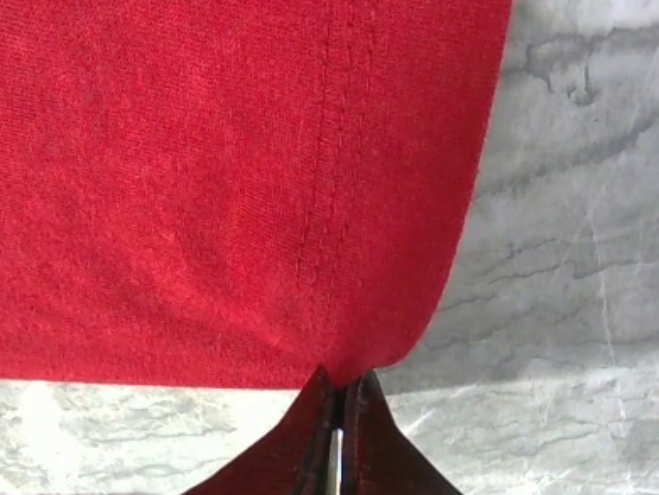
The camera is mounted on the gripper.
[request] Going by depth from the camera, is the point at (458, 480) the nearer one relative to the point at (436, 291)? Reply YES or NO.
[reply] NO
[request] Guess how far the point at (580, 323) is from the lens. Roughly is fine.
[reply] 13 cm
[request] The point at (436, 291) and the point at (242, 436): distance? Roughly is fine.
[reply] 7 cm
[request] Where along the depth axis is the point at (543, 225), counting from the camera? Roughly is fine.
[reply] 12 cm
